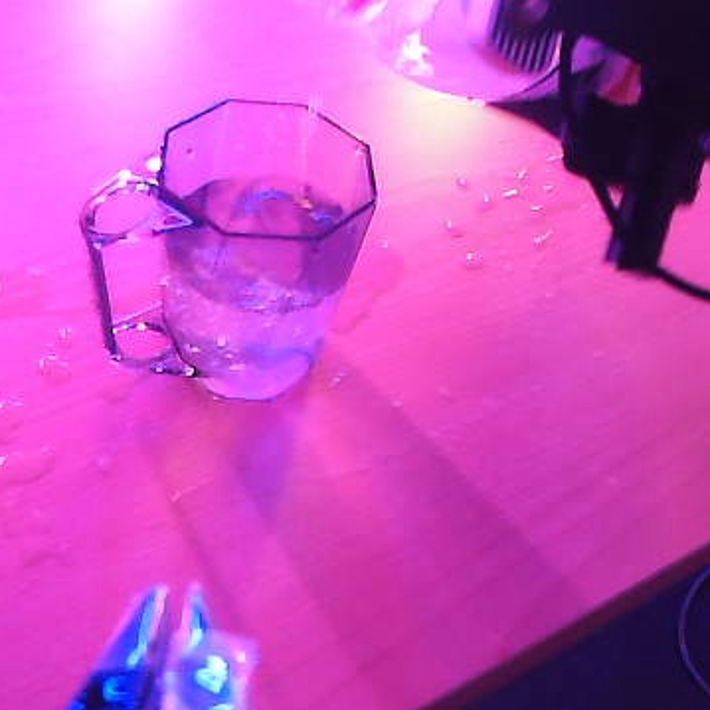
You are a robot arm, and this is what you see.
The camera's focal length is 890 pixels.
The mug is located 28 cm from the end effector's fingertips.
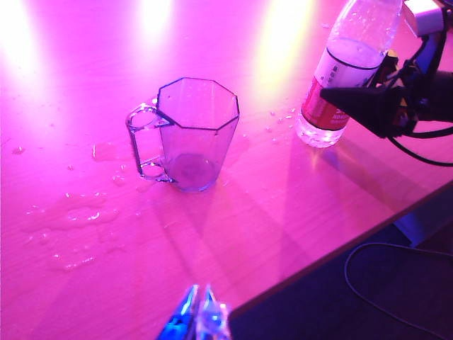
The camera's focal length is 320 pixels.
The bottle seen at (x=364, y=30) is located 34 cm from the end effector's fingertips.
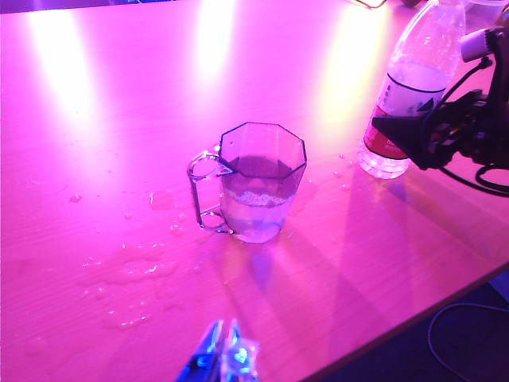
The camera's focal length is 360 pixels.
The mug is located 29 cm from the end effector's fingertips.
